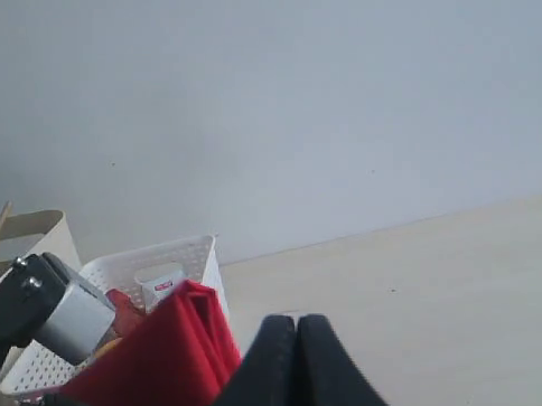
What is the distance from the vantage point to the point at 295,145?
64.4 cm

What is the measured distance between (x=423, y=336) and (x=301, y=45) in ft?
1.065

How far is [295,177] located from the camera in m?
0.661

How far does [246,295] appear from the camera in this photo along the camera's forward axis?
0.623m

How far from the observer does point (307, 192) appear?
26.36 inches

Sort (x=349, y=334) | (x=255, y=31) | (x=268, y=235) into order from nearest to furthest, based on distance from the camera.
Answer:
1. (x=349, y=334)
2. (x=255, y=31)
3. (x=268, y=235)

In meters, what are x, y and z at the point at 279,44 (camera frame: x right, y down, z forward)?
(0.009, -0.171, 0.594)

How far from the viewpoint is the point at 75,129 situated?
64.2cm

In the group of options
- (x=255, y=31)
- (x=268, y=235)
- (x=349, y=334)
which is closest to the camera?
(x=349, y=334)

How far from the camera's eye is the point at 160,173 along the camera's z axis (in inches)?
26.12

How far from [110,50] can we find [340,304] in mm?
363

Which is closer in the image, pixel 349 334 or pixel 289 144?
pixel 349 334

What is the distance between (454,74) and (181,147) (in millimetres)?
318

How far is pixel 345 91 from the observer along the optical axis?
0.615 metres

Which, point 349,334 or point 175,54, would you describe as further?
point 175,54

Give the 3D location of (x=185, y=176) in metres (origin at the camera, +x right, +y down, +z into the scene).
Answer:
(-0.102, -0.032, 0.664)

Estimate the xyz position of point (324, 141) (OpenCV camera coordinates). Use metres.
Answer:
(0.062, -0.072, 0.641)

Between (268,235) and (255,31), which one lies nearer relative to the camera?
(255,31)

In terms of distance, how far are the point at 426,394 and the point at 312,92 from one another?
34.1cm

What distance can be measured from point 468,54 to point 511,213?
0.640 ft

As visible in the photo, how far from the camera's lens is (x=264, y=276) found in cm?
65.3

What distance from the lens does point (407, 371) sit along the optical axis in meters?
0.449

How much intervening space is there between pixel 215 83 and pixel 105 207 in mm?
210
